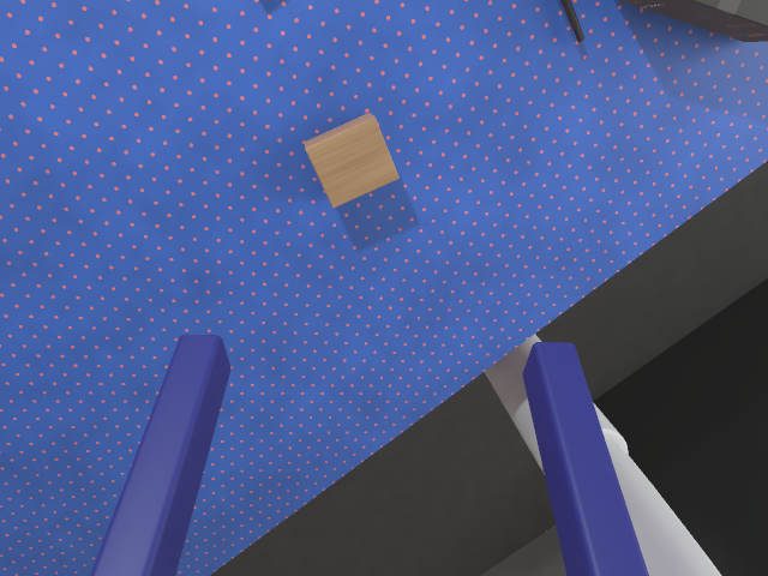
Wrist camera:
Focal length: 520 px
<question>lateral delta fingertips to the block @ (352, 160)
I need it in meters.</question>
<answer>0.023 m to the left</answer>
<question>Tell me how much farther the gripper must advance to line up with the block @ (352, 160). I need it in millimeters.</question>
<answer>approx. 247 mm</answer>
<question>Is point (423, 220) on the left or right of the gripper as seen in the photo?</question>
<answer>right</answer>
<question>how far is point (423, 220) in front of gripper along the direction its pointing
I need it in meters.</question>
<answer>approx. 0.267 m</answer>
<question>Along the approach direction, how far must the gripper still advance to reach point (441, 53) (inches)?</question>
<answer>approx. 12.3 in</answer>
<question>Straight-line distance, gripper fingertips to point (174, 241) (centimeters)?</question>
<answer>approx. 32.7 cm</answer>
